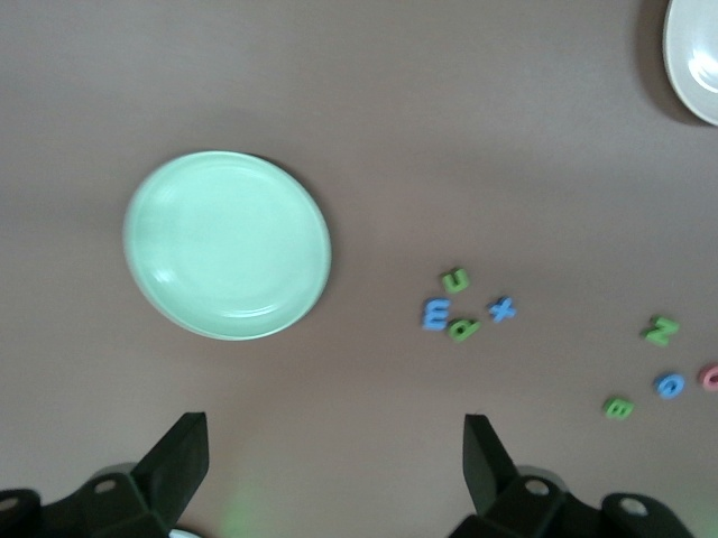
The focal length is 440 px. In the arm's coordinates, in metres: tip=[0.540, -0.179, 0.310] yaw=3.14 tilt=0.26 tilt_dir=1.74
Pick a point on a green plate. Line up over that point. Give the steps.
Green plate: at (228, 249)
Going straight down, the gripper lands at: (337, 231)
Gap right in the picture ~ -0.116 m
Gap up in the picture ~ -0.015 m
Picture right, in the arm's axes = (cos(yaw), sin(yaw)) = (cos(3.14), sin(3.14)) = (-1.000, 0.002)
Picture up, in the arm's axes = (-sin(yaw), cos(yaw)) = (-0.002, -1.000)
Move = gap right * picture right + gap up * picture up = -0.116 * (-1.000, 0.002) + (-0.015) * (-0.002, -1.000) = (0.116, 0.015) m
Goal = tip + move = (0.540, -0.179) + (0.116, 0.015) = (0.656, -0.164) m
Length of the move = sqrt(0.116**2 + 0.015**2) = 0.117 m
Lined up before the move (within 0.02 m)? 0.117 >= 0.02, so no
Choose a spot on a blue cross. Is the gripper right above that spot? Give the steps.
Blue cross: at (502, 308)
Going straight down, the gripper lands at: (337, 231)
Gap right in the picture ~ 0.184 m
Gap up in the picture ~ -0.096 m
Picture right, in the arm's axes = (cos(yaw), sin(yaw)) = (cos(3.14), sin(3.14)) = (-1.000, 0.002)
Picture up, in the arm's axes = (-sin(yaw), cos(yaw)) = (-0.002, -1.000)
Move = gap right * picture right + gap up * picture up = 0.184 * (-1.000, 0.002) + (-0.096) * (-0.002, -1.000) = (-0.184, 0.096) m
Goal = tip + move = (0.540, -0.179) + (-0.184, 0.096) = (0.356, -0.083) m
Length of the move = sqrt((-0.184)**2 + 0.096**2) = 0.208 m
Lined up (within 0.02 m)? 0.208 >= 0.02, so no
